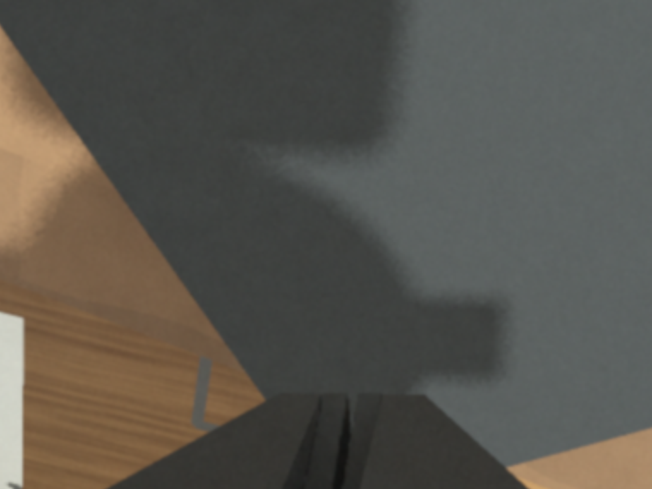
Of the box @ 383,103 and the spot at 453,373, the lower depth value goes to the box @ 383,103.
From the viewpoint of this photo, the spot at 462,398 is 192 mm away.
The spot at 105,289 and the spot at 460,249 sit about 107 mm from each other.
Comparing the spot at 352,225 and the spot at 105,289, the smaller distance from the camera belongs to the spot at 352,225.
Measured point to point, the spot at 352,225 and the spot at 453,373 are 39 mm apart.
